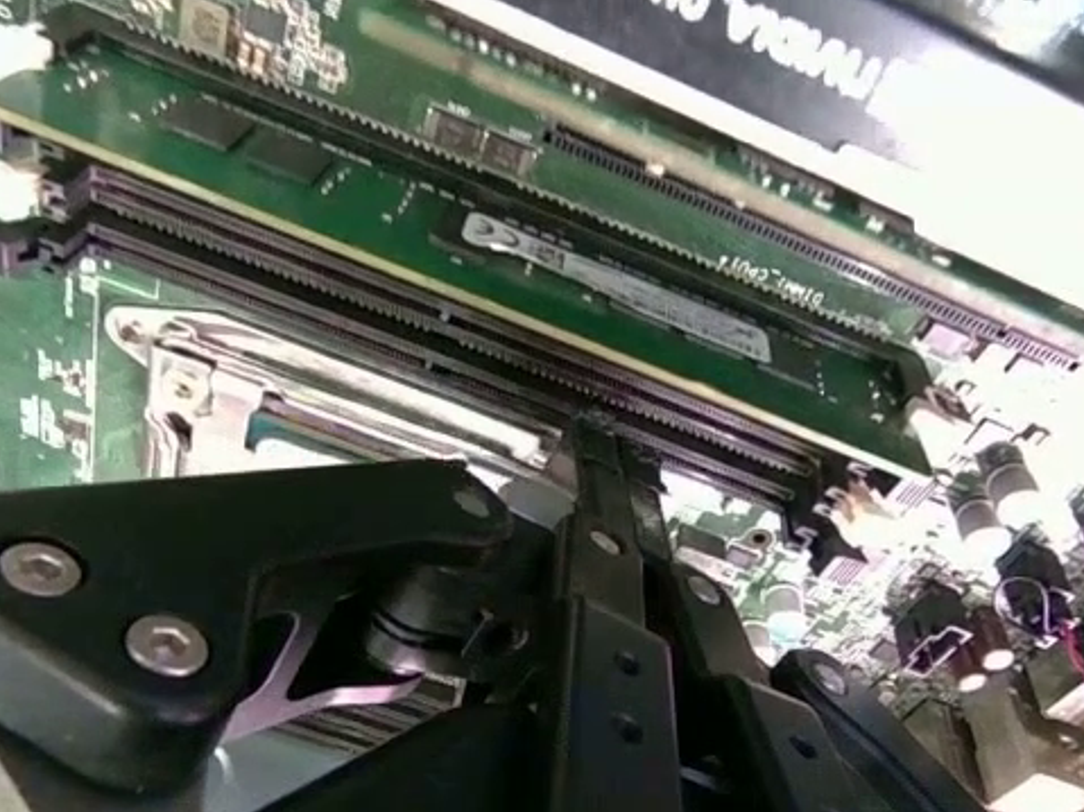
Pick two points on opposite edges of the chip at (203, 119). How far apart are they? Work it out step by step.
True size ≈ 1.1 cm
Opposite edges: (171, 106), (243, 137)
Size in pixels = √((243 − 171)² + (137 − 106)²) = 78 px
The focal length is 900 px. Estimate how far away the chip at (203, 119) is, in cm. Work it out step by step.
Depth = focal length × true size / size in pixels = 900 × 1.1 / 78 = 12.7 cm
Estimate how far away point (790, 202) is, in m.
0.064
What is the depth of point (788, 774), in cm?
8.5
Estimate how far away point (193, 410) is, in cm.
16.8
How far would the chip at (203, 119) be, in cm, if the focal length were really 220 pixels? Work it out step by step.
Depth = focal length × true size / size in pixels = 220 × 1.1 / 78 = 3.1 cm
